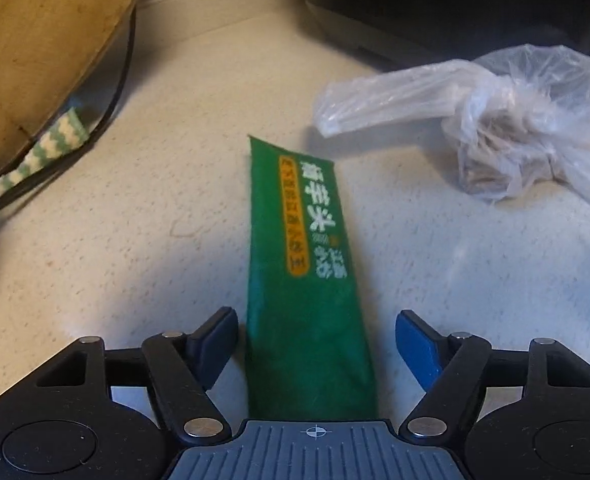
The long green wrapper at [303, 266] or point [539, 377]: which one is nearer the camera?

point [539, 377]

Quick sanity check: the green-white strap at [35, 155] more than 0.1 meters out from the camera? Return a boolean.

true

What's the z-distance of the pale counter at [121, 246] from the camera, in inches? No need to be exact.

8 inches

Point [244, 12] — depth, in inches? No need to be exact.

16 inches

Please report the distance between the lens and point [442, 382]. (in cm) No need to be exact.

8 centimeters

